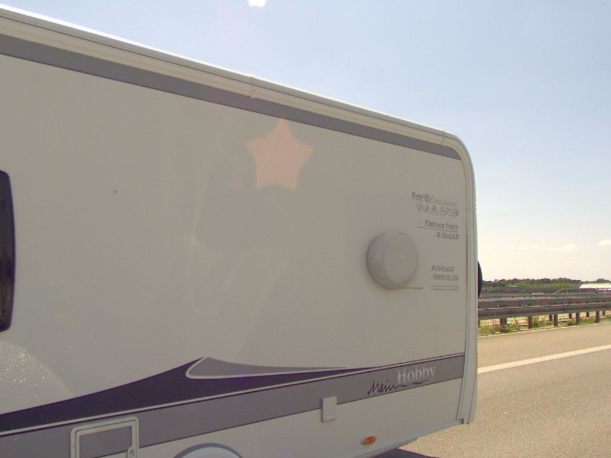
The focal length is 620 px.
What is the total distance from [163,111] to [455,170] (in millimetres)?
2545

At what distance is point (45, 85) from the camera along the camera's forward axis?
242cm

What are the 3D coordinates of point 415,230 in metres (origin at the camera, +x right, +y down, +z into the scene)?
(0.74, 0.01, 4.29)

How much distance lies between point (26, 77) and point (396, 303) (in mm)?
2639

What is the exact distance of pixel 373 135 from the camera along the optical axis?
13.1 feet

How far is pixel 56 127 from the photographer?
8.00 feet

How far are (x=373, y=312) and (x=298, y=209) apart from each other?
2.93ft

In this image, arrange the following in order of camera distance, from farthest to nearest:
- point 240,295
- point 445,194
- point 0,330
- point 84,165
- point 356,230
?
point 445,194 > point 356,230 > point 240,295 > point 84,165 > point 0,330

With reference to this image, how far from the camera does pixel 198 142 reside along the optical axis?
9.69 feet

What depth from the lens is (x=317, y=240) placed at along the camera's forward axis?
3.57 m

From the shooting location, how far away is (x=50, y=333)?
234 centimetres

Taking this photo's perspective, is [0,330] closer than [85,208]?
Yes

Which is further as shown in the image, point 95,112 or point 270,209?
point 270,209

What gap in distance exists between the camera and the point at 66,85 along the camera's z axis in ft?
8.19

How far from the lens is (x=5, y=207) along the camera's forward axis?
237cm

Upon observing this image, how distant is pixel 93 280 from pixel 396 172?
7.39 ft

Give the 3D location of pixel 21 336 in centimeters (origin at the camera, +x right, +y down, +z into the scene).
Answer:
(-110, 40, 226)

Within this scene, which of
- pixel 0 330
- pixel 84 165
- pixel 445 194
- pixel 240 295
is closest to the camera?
pixel 0 330

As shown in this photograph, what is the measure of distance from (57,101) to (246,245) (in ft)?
3.79

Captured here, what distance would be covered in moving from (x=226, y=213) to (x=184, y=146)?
397mm

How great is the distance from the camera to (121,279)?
272 centimetres

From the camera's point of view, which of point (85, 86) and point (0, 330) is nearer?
point (0, 330)

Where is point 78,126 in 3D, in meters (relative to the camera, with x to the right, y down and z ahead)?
(-0.94, -0.41, 2.51)
